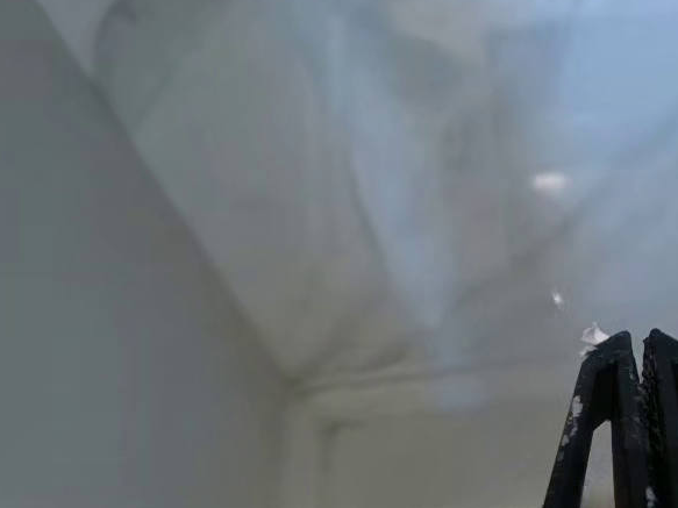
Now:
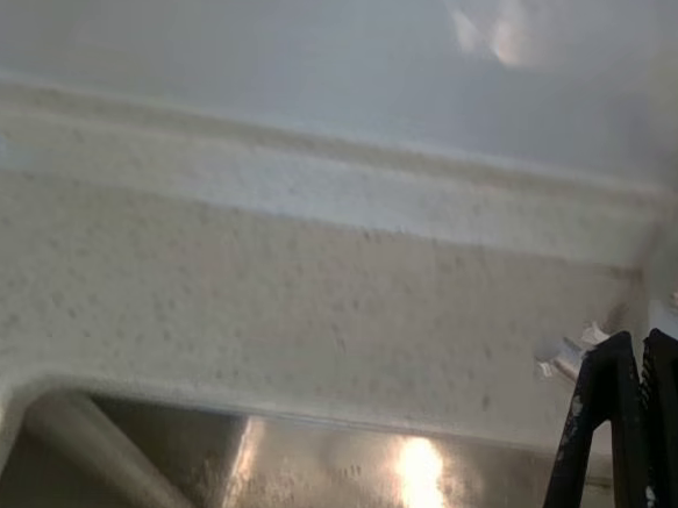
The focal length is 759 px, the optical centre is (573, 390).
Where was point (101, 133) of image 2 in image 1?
[532, 371]
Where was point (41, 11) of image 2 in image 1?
[521, 323]
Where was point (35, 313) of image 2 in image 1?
[527, 474]
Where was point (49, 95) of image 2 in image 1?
[510, 361]
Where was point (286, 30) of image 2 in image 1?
[638, 293]
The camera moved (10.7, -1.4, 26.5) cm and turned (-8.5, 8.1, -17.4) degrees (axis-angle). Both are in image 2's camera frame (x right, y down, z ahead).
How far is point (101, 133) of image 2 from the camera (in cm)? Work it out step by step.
Same point in image 1: (532, 371)
Lens distortion: small
Without the rotation = (532, 371) rotated by (8.5, -8.1, 17.4) degrees = (448, 229)
Shift in x = 448 − 101 = 347 px
Pixels from centre = 448 − 573 = -125 px
Depth = (focal length × move right − pixels from centre × move ahead) / shift = (759 × 10.7 − (-125) × 26.5) / 347 = (8121.3 − (-3312.5)) / 347 = 11433.8 / 347 = 33.0 cm
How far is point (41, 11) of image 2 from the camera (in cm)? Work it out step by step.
Same point in image 1: (521, 323)
Lens distortion: small
Without the rotation = (521, 323) rotated by (8.5, -8.1, 17.4) degrees = (451, 177)
Shift in x = 451 − 41 = 410 px
Pixels from centre = 451 − 573 = -122 px
Depth = (focal length × move right − pixels from centre × move ahead) / shift = (759 × 10.7 − (-122) × 26.5) / 410 = (8121.3 − (-3233)) / 410 = 11354.3 / 410 = 27.7 cm
